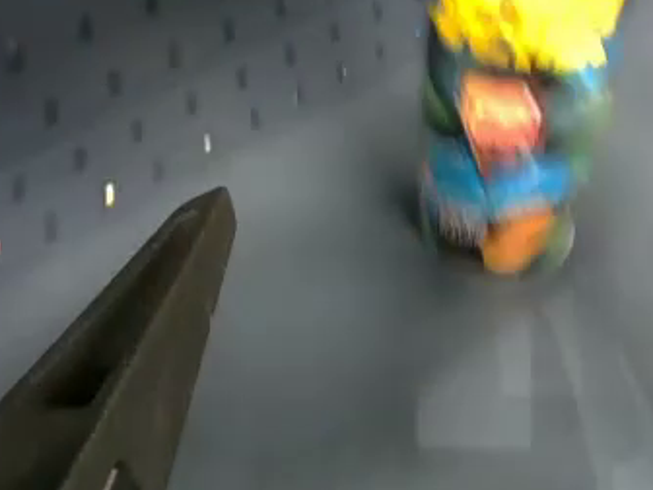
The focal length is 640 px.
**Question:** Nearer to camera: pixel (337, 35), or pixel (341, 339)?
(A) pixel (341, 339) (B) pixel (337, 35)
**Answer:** A

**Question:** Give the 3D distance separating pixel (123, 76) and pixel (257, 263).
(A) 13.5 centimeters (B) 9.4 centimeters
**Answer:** B

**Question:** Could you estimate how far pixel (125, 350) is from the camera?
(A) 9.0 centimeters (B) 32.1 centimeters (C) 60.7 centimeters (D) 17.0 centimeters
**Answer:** A

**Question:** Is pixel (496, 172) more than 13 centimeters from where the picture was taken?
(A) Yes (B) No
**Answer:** A

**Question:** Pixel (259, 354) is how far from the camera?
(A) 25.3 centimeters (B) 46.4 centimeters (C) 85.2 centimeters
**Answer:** A

